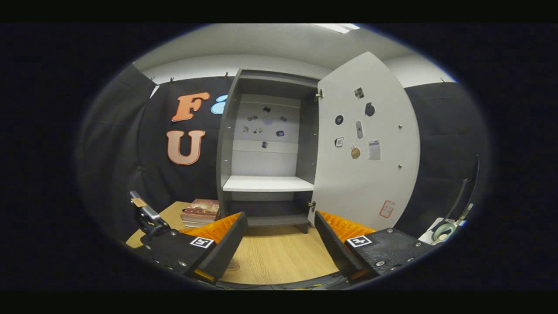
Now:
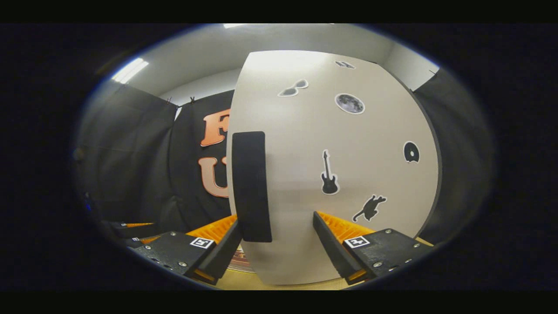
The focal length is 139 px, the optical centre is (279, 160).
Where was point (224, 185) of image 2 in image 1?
[187, 154]
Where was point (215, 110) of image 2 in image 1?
[190, 92]
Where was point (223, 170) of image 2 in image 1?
[188, 141]
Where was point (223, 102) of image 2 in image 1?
[199, 86]
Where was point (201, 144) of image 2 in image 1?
[172, 119]
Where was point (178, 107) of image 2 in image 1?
[156, 85]
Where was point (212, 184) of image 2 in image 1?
[176, 153]
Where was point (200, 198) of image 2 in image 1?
[162, 167]
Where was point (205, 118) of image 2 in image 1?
[179, 98]
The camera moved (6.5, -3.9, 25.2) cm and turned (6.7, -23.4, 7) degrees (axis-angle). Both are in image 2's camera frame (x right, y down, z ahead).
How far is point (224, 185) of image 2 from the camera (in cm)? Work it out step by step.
In image 1: (187, 154)
Lens distortion: too large to triangulate
Depth by eye ≈ 80.2 cm
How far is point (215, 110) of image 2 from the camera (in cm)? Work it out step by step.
In image 1: (190, 92)
Lens distortion: too large to triangulate
Depth by eye ≈ 90.2 cm
